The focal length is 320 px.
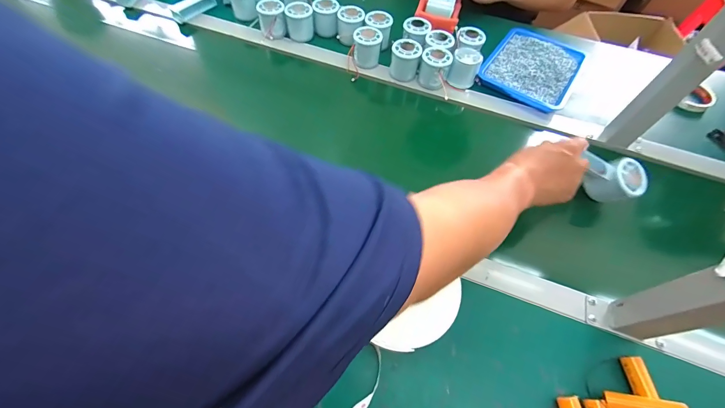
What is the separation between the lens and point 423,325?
0.40 meters

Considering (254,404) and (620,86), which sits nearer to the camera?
(254,404)

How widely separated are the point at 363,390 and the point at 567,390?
0.798 feet

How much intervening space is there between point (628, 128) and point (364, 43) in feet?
1.63

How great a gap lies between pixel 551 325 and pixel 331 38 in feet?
2.26

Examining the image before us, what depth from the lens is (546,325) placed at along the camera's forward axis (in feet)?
1.35

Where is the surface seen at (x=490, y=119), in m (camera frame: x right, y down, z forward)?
(0.440, -0.290, 1.093)

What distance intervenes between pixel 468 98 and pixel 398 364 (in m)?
0.54

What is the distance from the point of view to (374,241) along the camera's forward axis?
13.1 centimetres

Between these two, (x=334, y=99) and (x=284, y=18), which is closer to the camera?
(x=284, y=18)

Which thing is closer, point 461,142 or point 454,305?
point 454,305

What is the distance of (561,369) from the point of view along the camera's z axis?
0.39 metres

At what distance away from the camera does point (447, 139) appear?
118.4 centimetres

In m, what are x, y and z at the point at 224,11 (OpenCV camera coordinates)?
(-0.340, -0.473, 0.784)

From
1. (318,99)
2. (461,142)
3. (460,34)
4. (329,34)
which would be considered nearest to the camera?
(460,34)

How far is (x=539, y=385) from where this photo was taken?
0.38m

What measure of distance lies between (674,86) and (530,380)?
474 mm

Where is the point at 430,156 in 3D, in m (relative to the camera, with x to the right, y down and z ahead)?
(0.262, -0.180, 1.224)

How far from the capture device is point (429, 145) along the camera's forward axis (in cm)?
120.1

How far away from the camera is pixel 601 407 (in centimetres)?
35.4

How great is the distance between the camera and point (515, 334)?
1.337ft

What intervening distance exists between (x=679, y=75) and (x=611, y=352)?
0.41 m

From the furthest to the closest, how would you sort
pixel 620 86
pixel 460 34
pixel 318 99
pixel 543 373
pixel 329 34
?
pixel 318 99, pixel 620 86, pixel 329 34, pixel 460 34, pixel 543 373
